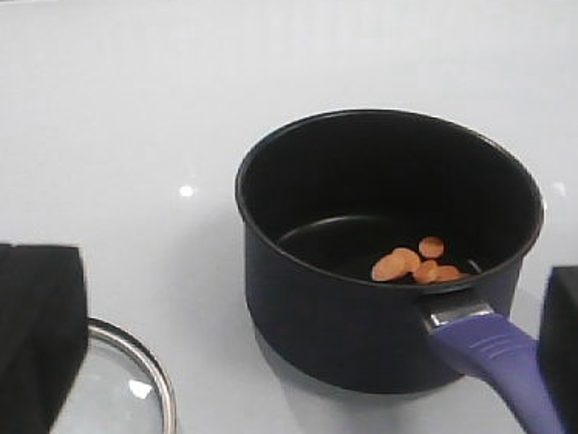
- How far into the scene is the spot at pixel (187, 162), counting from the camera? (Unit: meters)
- Estimated at 0.588 meters.
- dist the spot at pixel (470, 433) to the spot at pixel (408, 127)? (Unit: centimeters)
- They're about 18.2 centimeters apart.
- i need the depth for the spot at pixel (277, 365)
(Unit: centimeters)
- Around 42.9 centimeters.
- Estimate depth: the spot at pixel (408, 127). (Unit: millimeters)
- That's 473 millimeters.
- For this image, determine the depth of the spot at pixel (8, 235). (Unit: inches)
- 20.3 inches from the camera.
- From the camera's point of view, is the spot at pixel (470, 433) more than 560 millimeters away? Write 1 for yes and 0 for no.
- 0
